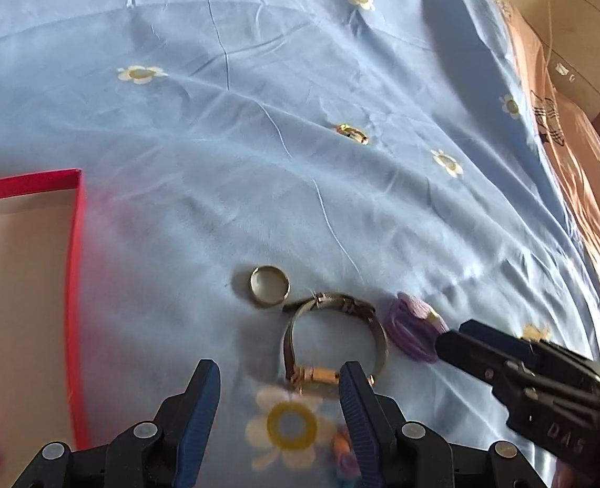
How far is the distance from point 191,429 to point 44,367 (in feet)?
0.315

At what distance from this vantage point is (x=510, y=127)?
45.9cm

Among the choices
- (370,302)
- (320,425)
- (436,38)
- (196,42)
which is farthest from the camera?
(436,38)

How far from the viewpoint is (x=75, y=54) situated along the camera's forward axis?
9.03 inches

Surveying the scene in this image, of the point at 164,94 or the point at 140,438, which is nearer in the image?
the point at 140,438

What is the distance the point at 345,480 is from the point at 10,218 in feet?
0.789

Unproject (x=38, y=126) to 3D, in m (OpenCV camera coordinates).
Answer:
(-0.196, -0.100, 0.177)

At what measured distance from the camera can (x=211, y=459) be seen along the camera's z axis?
0.114m

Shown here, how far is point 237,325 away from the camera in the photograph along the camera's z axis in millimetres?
158

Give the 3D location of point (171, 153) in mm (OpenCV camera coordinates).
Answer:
(-83, -62, 198)

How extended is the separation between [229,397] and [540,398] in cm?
14.2

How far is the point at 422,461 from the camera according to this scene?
0.059m

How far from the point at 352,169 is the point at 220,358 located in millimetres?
174

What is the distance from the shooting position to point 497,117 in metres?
0.463

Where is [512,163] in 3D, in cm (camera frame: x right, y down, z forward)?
(36.9, -15.2, 46.6)

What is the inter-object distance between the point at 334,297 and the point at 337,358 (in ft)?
0.114

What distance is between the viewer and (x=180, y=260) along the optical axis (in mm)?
168

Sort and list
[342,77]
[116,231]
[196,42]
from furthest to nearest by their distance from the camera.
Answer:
1. [342,77]
2. [196,42]
3. [116,231]

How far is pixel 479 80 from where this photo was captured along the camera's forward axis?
0.459 meters

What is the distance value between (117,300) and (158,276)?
26 mm

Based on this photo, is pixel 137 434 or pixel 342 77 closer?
pixel 137 434

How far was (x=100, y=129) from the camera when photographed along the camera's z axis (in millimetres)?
193

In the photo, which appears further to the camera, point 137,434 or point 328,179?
point 328,179
